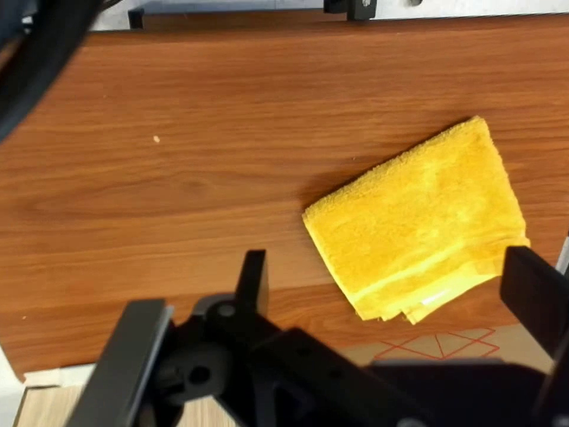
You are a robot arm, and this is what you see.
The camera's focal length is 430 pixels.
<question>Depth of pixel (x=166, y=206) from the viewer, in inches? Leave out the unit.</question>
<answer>15.7</answer>
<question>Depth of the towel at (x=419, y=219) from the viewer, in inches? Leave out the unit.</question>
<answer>15.8</answer>
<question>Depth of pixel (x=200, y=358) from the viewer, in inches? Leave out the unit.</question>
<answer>4.2</answer>
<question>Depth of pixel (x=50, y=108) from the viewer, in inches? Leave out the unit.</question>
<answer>13.7</answer>
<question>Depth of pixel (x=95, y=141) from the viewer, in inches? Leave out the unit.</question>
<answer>14.3</answer>
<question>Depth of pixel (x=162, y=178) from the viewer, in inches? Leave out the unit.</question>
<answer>15.1</answer>
